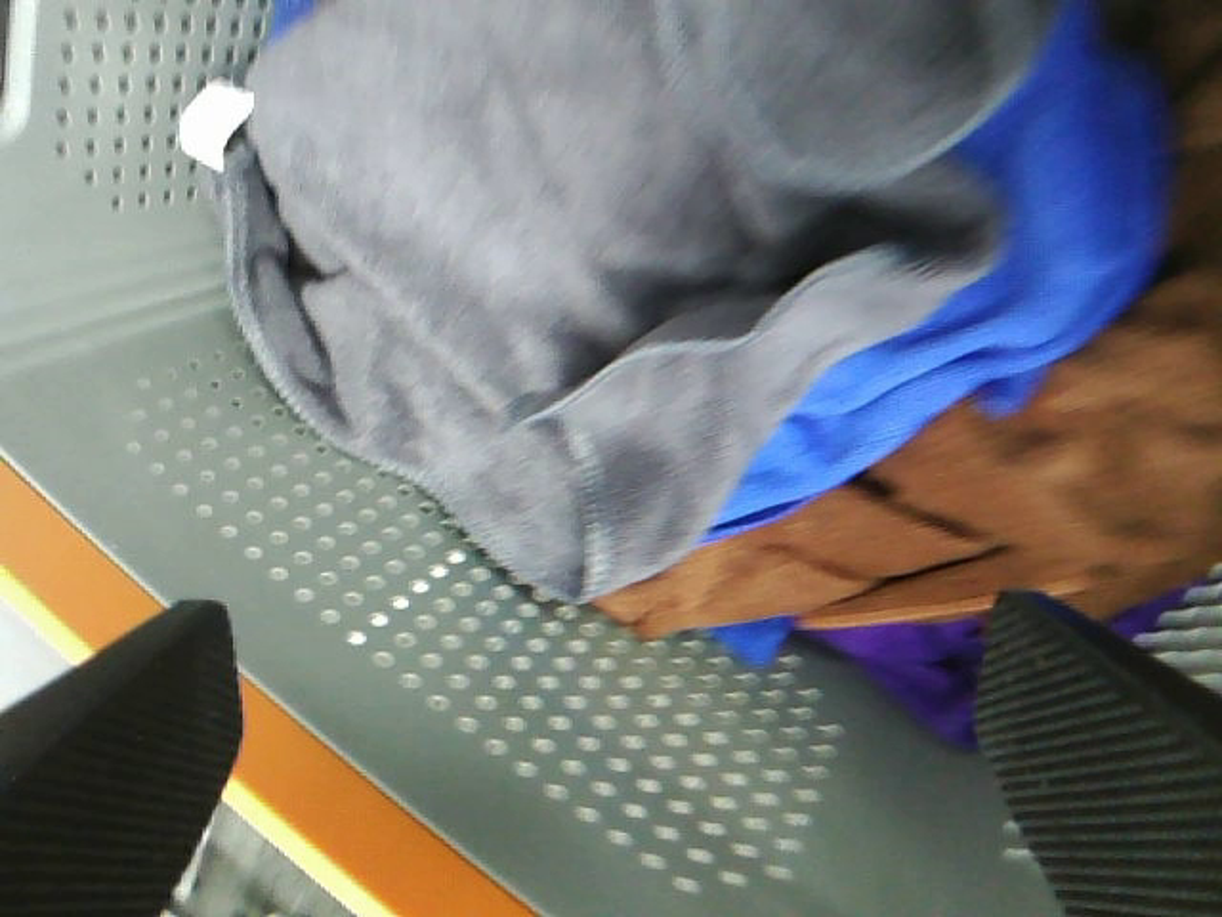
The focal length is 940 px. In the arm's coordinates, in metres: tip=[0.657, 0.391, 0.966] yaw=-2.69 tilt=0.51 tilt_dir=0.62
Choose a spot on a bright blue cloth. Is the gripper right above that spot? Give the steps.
Bright blue cloth: at (1032, 230)
Where the gripper would land: (882, 327)
Gap right in the picture ≈ 0.029 m
Gap up in the picture ≈ 0.027 m
Picture right, in the arm's axes = (cos(yaw), sin(yaw)) = (cos(-2.69), sin(-2.69)) = (-0.900, -0.436)
Picture up, in the arm's axes = (-sin(yaw), cos(yaw)) = (0.436, -0.900)
Move = gap right × picture right + gap up × picture up = 0.029 × (-0.900, -0.436) + 0.027 × (0.436, -0.900) = (-0.014, -0.037) m
New position = tip + move = (0.657, 0.391) + (-0.014, -0.037) = (0.643, 0.354) m
Length of the move = √((-0.014)² + (-0.037)²) = 0.040 m
Lined up (within 0.02 m)? 0.040 ≥ 0.02, so no
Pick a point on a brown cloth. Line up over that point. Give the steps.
Brown cloth: at (993, 497)
Where the gripper would land: (882, 327)
Gap right in the picture ≈ 0.034 m
Gap up in the picture ≈ -0.042 m
Picture right, in the arm's axes = (cos(yaw), sin(yaw)) = (cos(-2.69), sin(-2.69)) = (-0.900, -0.436)
Picture up, in the arm's axes = (-sin(yaw), cos(yaw)) = (0.436, -0.900)
Move = gap right × picture right + gap up × picture up = 0.034 × (-0.900, -0.436) + (-0.042) × (0.436, -0.900) = (-0.049, 0.023) m
New position = tip + move = (0.657, 0.391) + (-0.049, 0.023) = (0.608, 0.414) m
Length of the move = √((-0.049)² + 0.023²) = 0.054 m
Lined up to begin with (within 0.02 m)? 0.054 ≥ 0.02, so no
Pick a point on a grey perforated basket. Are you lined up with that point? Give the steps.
Grey perforated basket: at (384, 633)
Where the gripper would land: (882, 327)
Gap right in the picture ≈ -0.115 m
Gap up in the picture ≈ -0.097 m
Picture right, in the arm's axes = (cos(yaw), sin(yaw)) = (cos(-2.69), sin(-2.69)) = (-0.900, -0.436)
Picture up, in the arm's axes = (-sin(yaw), cos(yaw)) = (0.436, -0.900)
Move = gap right × picture right + gap up × picture up = -0.115 × (-0.900, -0.436) + (-0.097) × (0.436, -0.900) = (0.061, 0.137) m
New position = tip + move = (0.657, 0.391) + (0.061, 0.137) = (0.718, 0.528) m
Length of the move = √(0.061² + 0.137²) = 0.150 m
Lined up (within 0.02 m)? 0.150 ≥ 0.02, so no
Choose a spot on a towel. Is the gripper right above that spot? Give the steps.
Towel: at (575, 251)
Where the gripper would land: (882, 327)
Gap right in the picture ≈ -0.084 m
Gap up in the picture ≈ 0.010 m
Picture right, in the arm's axes = (cos(yaw), sin(yaw)) = (cos(-2.69), sin(-2.69)) = (-0.900, -0.436)
Picture up, in the arm's axes = (-sin(yaw), cos(yaw)) = (0.436, -0.900)
Move = gap right × picture right + gap up × picture up = -0.084 × (-0.900, -0.436) + 0.010 × (0.436, -0.900) = (0.080, 0.028) m
New position = tip + move = (0.657, 0.391) + (0.080, 0.028) = (0.737, 0.419) m
Length of the move = √(0.080² + 0.028²) = 0.085 m
Lined up (within 0.02 m)? 0.085 ≥ 0.02, so no
